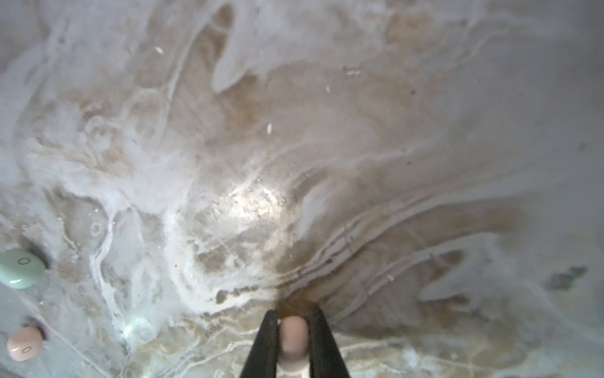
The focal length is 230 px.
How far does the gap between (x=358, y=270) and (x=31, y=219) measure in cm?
16.1

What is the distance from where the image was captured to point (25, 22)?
0.075 m

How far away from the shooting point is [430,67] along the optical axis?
58 millimetres

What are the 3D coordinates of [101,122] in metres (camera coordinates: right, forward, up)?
(-0.074, 0.083, 0.023)

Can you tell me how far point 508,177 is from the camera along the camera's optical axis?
63mm

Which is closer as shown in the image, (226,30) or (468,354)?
(226,30)

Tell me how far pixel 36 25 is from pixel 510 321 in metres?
0.183

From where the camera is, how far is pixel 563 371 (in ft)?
0.264

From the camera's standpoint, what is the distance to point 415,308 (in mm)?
84

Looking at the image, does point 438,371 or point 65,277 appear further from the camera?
point 65,277

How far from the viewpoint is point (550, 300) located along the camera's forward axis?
0.073m

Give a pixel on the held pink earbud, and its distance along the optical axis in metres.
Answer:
(293, 339), 0.085 metres

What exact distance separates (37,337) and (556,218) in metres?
0.278

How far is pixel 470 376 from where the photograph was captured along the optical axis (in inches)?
3.53

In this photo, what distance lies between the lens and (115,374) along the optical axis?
15.4 cm

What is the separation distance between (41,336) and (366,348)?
0.719 ft

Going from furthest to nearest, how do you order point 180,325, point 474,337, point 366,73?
point 180,325
point 474,337
point 366,73

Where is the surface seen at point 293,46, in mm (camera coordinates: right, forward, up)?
(-2, 62, 36)
